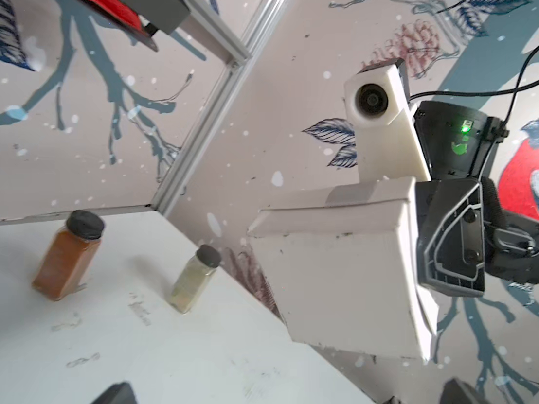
In this image, the depth of the spice jar seen at <76, 242> is roughly 40.3 cm.
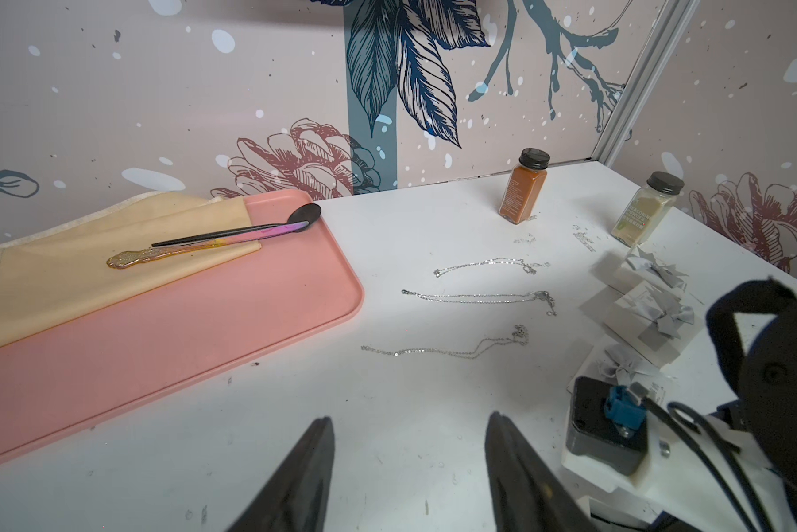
In this image, the depth of the orange spice jar is roughly 45.4 cm.
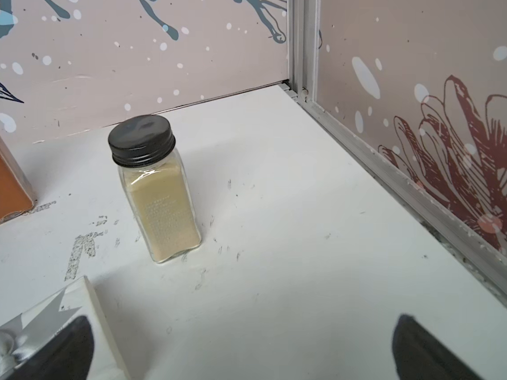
In this image, the depth of the bow is roughly 16.5 cm.
